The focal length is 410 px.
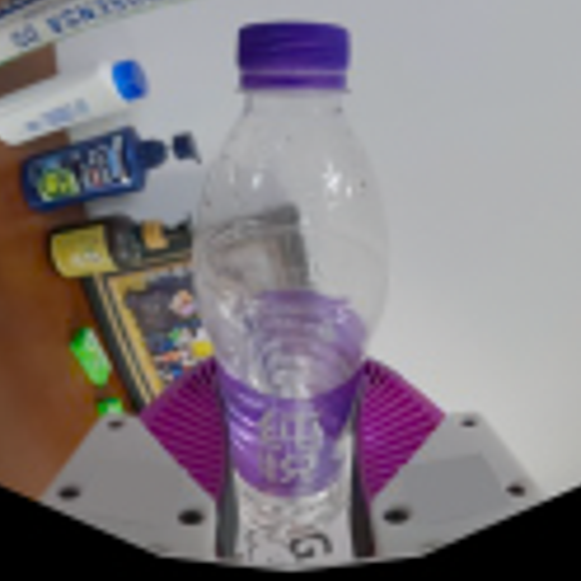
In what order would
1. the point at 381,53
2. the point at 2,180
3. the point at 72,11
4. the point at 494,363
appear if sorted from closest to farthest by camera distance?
the point at 72,11
the point at 2,180
the point at 381,53
the point at 494,363

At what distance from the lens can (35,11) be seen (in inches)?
9.74

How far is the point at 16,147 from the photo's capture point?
418 millimetres

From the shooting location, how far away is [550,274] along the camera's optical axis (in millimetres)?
716

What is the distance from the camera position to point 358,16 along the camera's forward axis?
0.504 metres

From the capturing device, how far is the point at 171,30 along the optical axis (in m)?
0.499

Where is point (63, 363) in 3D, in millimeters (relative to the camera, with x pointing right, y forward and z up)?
(-301, 486, -113)

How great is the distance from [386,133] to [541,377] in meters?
0.699

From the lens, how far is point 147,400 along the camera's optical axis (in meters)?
0.653

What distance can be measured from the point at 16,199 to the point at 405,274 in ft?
2.021

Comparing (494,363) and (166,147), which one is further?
(494,363)

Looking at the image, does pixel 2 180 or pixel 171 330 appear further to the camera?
pixel 171 330

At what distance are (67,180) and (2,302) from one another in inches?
6.59

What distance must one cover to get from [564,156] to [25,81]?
917 millimetres

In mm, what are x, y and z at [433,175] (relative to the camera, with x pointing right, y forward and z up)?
(235, 622, 180)

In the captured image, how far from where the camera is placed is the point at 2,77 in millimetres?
371

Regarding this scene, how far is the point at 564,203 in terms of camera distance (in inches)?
25.69

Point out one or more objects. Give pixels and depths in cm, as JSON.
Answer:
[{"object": "white table", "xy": [564, 100], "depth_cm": 56.8}]
